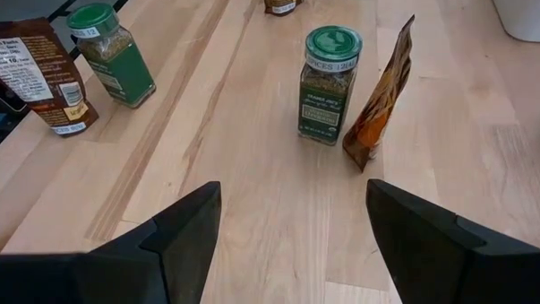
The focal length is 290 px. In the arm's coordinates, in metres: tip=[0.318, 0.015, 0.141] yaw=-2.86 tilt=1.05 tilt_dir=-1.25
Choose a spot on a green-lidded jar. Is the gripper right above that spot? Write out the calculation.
Green-lidded jar: at (107, 45)
Going straight down, the gripper lands at: (291, 287)
Error right in the image: about -0.171 m
Error up in the image: about 0.198 m
Image right, in the arm's axes = (cos(yaw), sin(yaw)) = (cos(-2.86), sin(-2.86)) = (-0.961, -0.278)
Image up, in the arm's axes = (-sin(yaw), cos(yaw)) = (0.278, -0.961)
Move = error right * image right + error up * image up = -0.171 * (-0.961, -0.278) + 0.198 * (0.278, -0.961) = (0.219, -0.143) m
Goal = tip + move = (0.318, 0.015) + (0.219, -0.143) = (0.537, -0.128) m
Distance to move = sqrt(0.219^2 + (-0.143)^2) = 0.262 m
Lined up (within 0.02 m)? 0.262 >= 0.02, so no
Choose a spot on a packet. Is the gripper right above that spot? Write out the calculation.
Packet: at (21, 52)
Going straight down, the gripper lands at: (291, 287)
Error right in the image: about -0.241 m
Error up in the image: about 0.179 m
Image right, in the arm's axes = (cos(yaw), sin(yaw)) = (cos(-2.86), sin(-2.86)) = (-0.961, -0.278)
Image up, in the arm's axes = (-sin(yaw), cos(yaw)) = (0.278, -0.961)
Move = error right * image right + error up * image up = -0.241 * (-0.961, -0.278) + 0.179 * (0.278, -0.961) = (0.281, -0.105) m
Goal = tip + move = (0.318, 0.015) + (0.281, -0.105) = (0.599, -0.090) m
Distance to move = sqrt(0.281^2 + (-0.105)^2) = 0.300 m
Lined up (within 0.02 m)? 0.300 >= 0.02, so no
